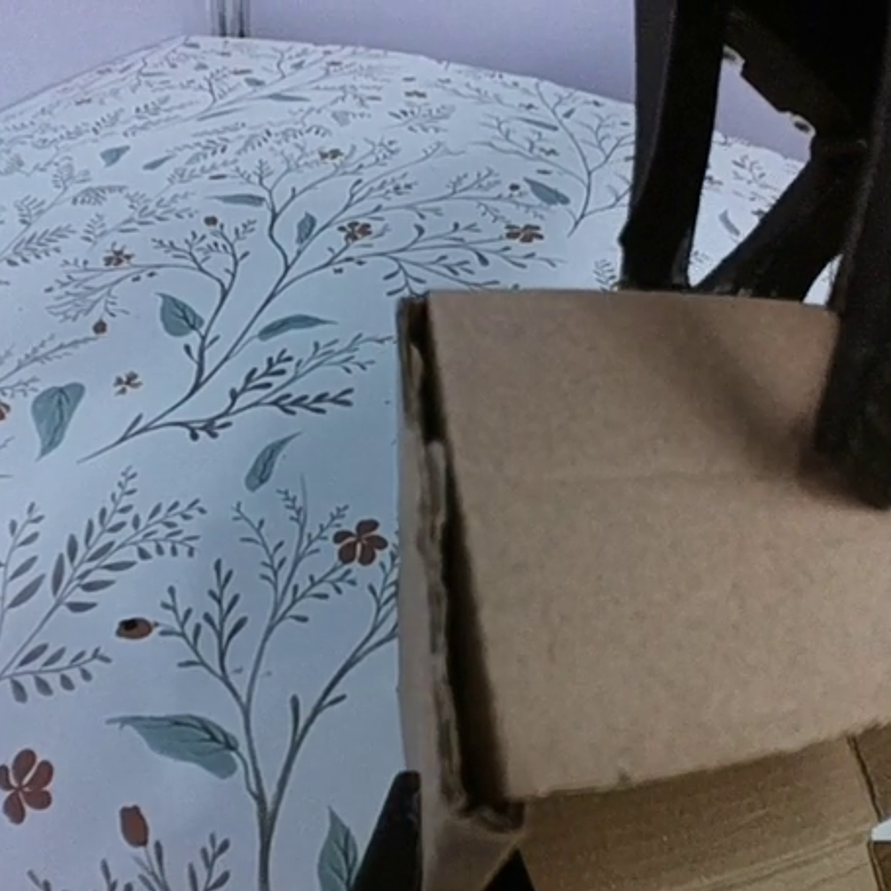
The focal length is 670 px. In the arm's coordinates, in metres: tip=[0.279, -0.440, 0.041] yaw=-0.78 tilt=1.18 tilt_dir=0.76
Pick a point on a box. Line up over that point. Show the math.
Box: pixel (665, 634)
Spot straight below the gripper: (441, 804)
Error right in the picture: about 0.012 m
Error up in the picture: about -0.002 m
Picture right, in the arm's axes = (cos(yaw), sin(yaw)) = (cos(-0.78), sin(-0.78)) = (0.711, -0.703)
Picture up, in the arm's axes = (-sin(yaw), cos(yaw)) = (0.703, 0.711)
Move = error right * picture right + error up * picture up = 0.012 * (0.711, -0.703) + (-0.002) * (0.703, 0.711) = (0.007, -0.010) m
Target = tip + move = (0.279, -0.440) + (0.007, -0.010) = (0.286, -0.450) m
Distance to move = sqrt(0.007^2 + (-0.010)^2) = 0.012 m
Lined up to begin with (within 0.02 m)? 0.012 < 0.02, so yes
